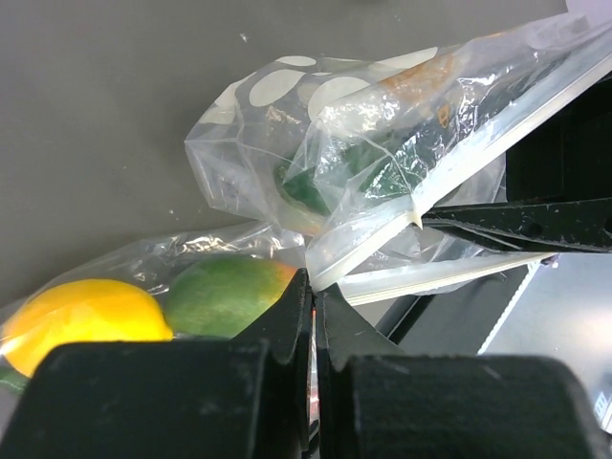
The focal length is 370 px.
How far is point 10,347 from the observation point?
0.198 m

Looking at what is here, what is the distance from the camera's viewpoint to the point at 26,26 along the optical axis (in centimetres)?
23.3

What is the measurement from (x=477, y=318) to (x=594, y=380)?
0.397 meters

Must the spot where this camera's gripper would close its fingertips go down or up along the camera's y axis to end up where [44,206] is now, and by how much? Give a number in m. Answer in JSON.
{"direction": "up", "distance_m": 0.035}

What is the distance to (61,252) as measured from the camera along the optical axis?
0.249 m

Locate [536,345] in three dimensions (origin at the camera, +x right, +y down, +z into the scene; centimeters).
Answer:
(35.0, 17.9, 57.3)

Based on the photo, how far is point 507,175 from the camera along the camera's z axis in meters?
0.234

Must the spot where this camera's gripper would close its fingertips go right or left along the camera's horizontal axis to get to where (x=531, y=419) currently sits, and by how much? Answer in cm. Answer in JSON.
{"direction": "right", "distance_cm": 1.7}

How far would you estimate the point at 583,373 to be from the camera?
2.167 ft

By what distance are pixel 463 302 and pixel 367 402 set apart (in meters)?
0.486

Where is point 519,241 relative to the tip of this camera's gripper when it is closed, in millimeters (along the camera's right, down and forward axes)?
(110, -13, 47)

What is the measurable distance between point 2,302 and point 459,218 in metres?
0.280

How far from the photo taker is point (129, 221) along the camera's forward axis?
269mm

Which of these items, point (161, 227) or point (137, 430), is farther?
point (161, 227)

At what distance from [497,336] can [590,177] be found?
40.3cm

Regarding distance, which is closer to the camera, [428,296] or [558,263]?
[428,296]

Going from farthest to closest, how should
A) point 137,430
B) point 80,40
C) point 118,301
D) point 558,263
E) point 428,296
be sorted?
1. point 558,263
2. point 428,296
3. point 80,40
4. point 118,301
5. point 137,430

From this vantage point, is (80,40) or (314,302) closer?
(314,302)

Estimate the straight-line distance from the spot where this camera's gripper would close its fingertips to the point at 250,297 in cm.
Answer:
12.4

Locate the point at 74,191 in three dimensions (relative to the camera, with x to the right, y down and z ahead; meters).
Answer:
(-0.160, -0.026, 0.251)

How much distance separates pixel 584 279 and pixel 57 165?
2.520 ft

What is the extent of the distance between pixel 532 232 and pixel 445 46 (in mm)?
340

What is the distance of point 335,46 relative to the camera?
353mm

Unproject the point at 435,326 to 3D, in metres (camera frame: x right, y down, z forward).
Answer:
(0.150, 0.116, 0.449)

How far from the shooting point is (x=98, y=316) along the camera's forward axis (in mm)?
212

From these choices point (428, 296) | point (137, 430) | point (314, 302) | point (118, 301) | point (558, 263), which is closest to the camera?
point (137, 430)

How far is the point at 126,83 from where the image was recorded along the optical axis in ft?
0.866
